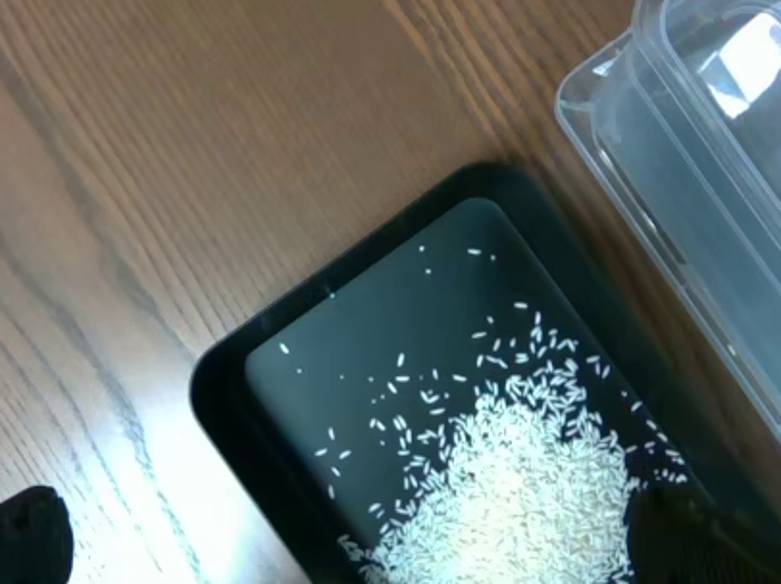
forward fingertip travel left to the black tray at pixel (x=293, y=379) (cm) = 20.2
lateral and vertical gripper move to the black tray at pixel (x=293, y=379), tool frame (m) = 0.025 left and 0.109 down
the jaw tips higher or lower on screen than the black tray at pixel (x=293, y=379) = lower
